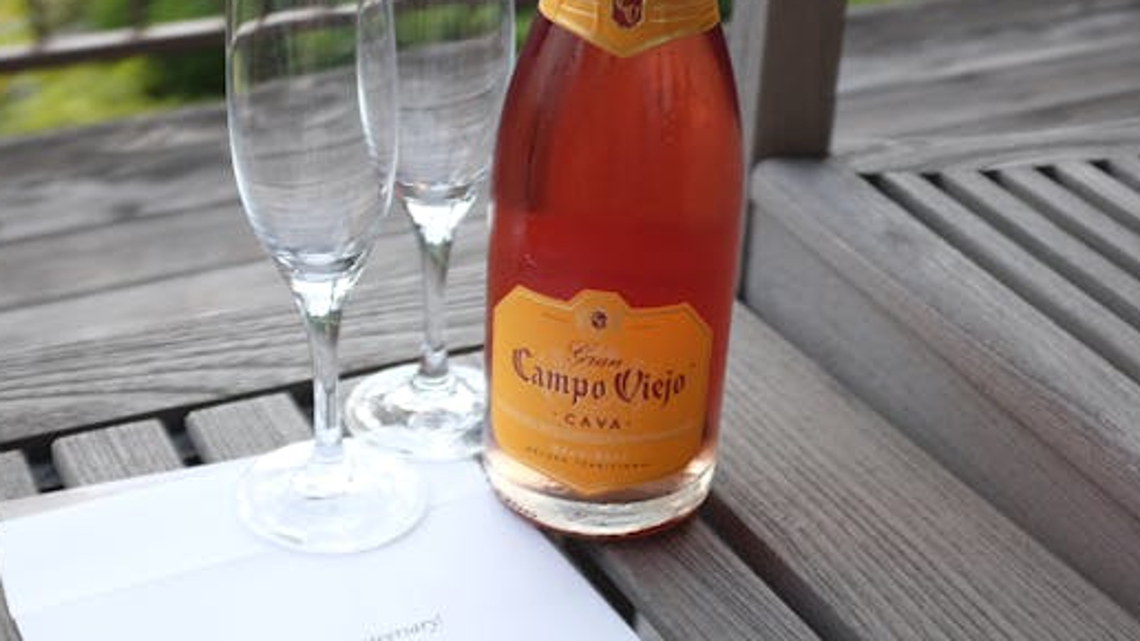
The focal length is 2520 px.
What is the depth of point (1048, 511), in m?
0.924
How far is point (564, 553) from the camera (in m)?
0.905
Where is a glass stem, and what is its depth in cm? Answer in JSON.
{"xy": [323, 365], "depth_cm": 89.5}
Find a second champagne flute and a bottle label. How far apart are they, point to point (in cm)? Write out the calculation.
Second champagne flute: at (319, 197), depth ≈ 82.6 cm
Bottle label: at (597, 387), depth ≈ 87.1 cm
Gap in the image plane ≈ 11.3 cm
Depth gap = 87.1 − 82.6 = 4.5 cm
Distance = √(gap in the image plane² + depth gap²) = √(11.3² + 4.5²) = 12.2 cm
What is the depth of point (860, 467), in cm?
94.9
